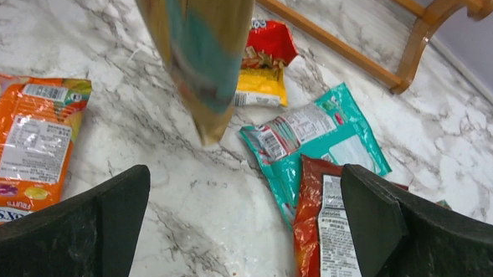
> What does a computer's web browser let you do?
It lets you open and view websites on the internet.
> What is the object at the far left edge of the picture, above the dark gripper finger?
An orange packet
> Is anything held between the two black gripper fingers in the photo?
No, the fingers are spread wide apart with nothing held between them.
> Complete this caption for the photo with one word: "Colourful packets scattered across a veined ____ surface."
Marble
> Along the approach vector, what's the offset from the TCP to the small red-yellow packet seen at (x=264, y=63), in centimetres? Number only.
23.4
